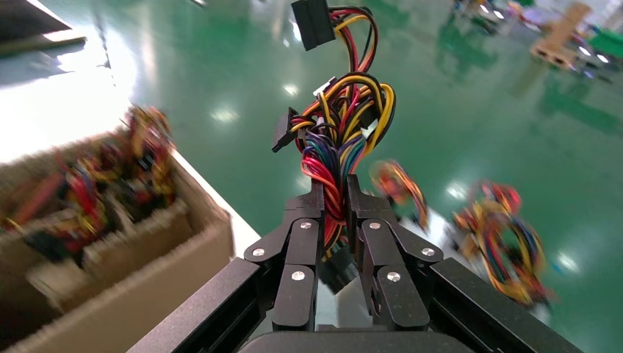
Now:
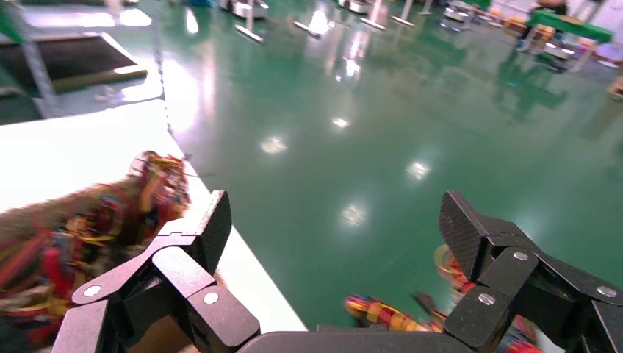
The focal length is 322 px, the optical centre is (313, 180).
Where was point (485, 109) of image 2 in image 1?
[426, 70]
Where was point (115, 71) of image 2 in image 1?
[49, 37]
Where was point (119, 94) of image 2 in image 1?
[55, 61]
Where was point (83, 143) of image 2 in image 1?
[41, 111]
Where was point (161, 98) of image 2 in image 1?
[106, 65]
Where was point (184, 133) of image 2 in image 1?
[134, 102]
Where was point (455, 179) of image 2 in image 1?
[399, 135]
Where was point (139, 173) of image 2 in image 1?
[128, 126]
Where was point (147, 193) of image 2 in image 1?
[137, 140]
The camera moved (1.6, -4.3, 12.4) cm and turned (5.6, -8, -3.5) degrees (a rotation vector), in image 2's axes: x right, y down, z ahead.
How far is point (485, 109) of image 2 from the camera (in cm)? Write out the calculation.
Match in image 1: (426, 70)
Lens distortion: small
With the camera's turn undone = (426, 70) rotated by (-5.6, 8, 3.5) degrees = (481, 107)
Disparity in x = 481 - 485 = -4 px, too small to triangulate
Depth by eye: about 335.1 cm
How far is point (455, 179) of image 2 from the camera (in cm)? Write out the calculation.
Match in image 1: (399, 135)
Lens distortion: small
With the camera's turn undone = (399, 135) rotated by (-5.6, 8, 3.5) degrees = (450, 172)
Disparity in y = 172 - 179 = -7 px, too small to triangulate
Depth by eye: about 221.4 cm
